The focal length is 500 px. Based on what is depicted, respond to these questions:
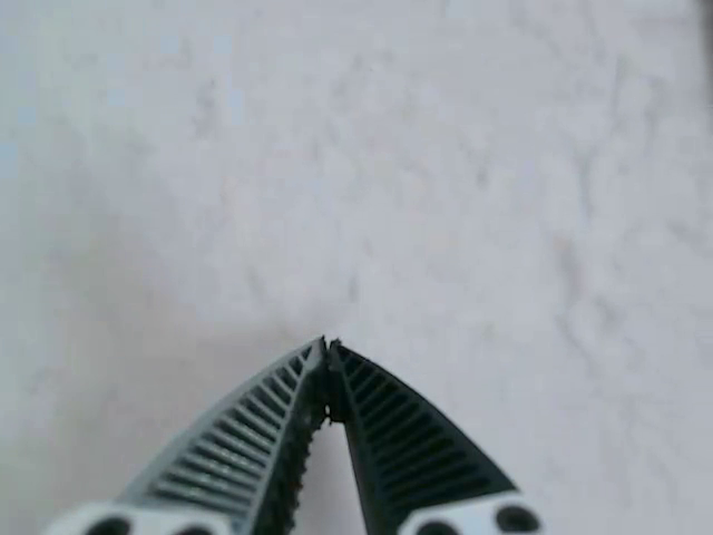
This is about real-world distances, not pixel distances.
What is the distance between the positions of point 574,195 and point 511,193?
0.052 ft

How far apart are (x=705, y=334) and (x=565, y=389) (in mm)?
36

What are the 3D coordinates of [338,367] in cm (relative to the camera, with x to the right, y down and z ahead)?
(-0.4, 2.3, 11.8)

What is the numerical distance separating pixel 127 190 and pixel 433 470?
0.127 meters

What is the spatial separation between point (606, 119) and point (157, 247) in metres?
0.134

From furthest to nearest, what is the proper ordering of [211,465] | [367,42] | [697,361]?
[367,42] > [697,361] > [211,465]

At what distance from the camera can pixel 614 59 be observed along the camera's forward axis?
0.137 metres

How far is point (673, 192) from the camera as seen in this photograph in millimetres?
130

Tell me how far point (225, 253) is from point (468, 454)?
0.093m

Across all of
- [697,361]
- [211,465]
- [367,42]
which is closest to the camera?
[211,465]

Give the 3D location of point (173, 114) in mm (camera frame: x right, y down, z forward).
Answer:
(-58, -49, 160)

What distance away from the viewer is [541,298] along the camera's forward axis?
13.3cm

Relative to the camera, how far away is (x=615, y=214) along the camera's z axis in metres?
0.132

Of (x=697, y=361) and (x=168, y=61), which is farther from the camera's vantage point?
(x=168, y=61)

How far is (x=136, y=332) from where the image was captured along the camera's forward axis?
15.3 cm

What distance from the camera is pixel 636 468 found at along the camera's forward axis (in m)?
0.124

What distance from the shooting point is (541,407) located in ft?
0.426

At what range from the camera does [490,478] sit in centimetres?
8.5

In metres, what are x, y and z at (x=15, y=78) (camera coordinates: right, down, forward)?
(-0.118, -0.065, 0.174)

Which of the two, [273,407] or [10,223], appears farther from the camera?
[10,223]

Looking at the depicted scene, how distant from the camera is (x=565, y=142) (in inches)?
5.39

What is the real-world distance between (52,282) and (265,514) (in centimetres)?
11.9
